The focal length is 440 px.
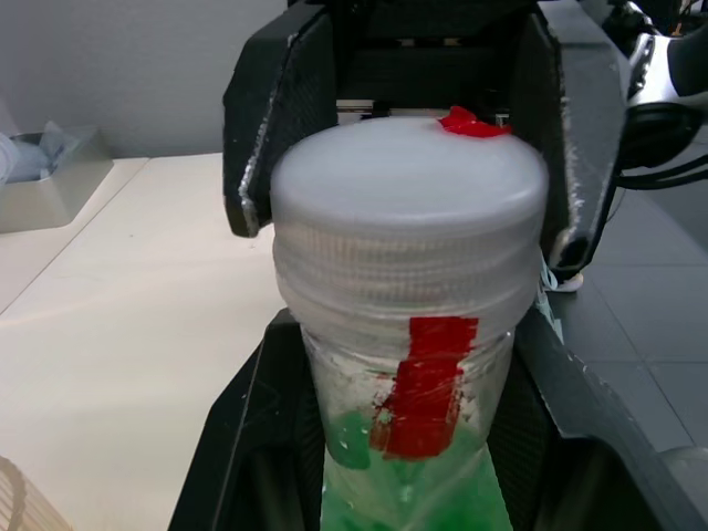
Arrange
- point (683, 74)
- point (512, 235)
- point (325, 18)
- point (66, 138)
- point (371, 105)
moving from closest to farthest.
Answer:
1. point (512, 235)
2. point (325, 18)
3. point (371, 105)
4. point (683, 74)
5. point (66, 138)

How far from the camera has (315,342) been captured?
0.062 meters

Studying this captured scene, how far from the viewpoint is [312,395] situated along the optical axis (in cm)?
6.6

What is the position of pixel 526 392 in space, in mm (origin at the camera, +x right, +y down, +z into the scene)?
(24, 18, 60)

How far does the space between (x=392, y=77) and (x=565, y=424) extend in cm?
8.5

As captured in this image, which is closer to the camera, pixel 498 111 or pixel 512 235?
pixel 512 235

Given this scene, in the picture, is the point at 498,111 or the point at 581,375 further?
the point at 498,111

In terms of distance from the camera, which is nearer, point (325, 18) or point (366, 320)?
point (366, 320)

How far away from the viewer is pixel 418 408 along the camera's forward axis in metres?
0.059

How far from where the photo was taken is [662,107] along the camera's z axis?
0.765ft

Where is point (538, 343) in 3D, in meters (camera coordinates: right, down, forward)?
(0.028, 0.012, 0.066)

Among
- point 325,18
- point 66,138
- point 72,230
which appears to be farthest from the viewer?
point 66,138

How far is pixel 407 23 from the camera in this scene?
97 millimetres

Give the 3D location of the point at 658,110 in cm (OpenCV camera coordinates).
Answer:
(16.7, -8.4, 23.4)

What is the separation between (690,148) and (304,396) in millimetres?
305

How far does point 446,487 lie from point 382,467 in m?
0.015

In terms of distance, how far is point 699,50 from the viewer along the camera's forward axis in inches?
8.63

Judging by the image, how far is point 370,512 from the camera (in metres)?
0.079

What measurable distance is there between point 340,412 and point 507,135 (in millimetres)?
47

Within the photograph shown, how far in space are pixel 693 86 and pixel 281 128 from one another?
25.9 cm

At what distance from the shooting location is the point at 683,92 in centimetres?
22.8

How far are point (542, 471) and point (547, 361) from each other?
0.015m

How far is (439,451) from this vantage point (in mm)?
64
